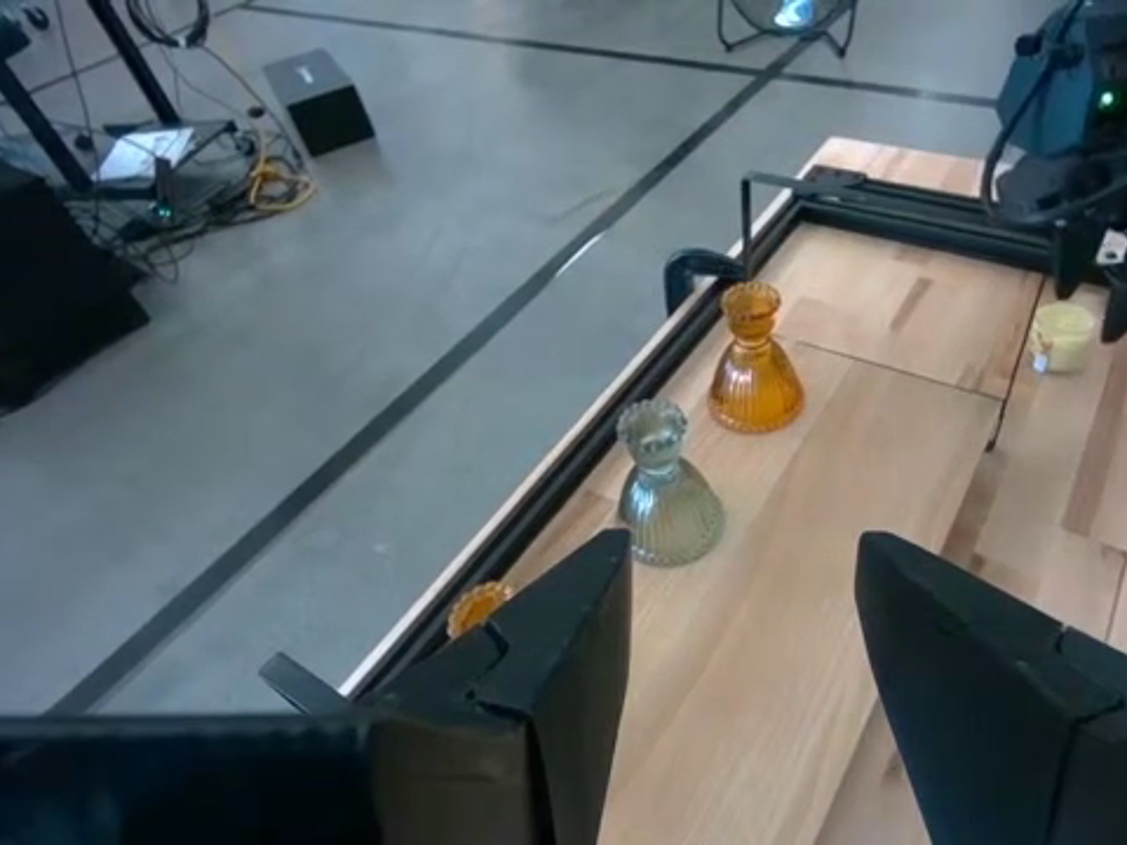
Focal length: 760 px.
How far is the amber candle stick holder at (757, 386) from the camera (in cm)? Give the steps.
Actual size ≈ 10.2 cm
Edge pixels: (757, 282), (757, 430)
Size in the image = 430 − 282 = 148 px
Distance from the camera = focal length × actual size / size in the image = 760 × 10.2 / 148 = 52.4 cm
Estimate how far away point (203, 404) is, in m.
2.033
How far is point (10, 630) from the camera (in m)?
1.588
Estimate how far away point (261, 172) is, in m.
2.812
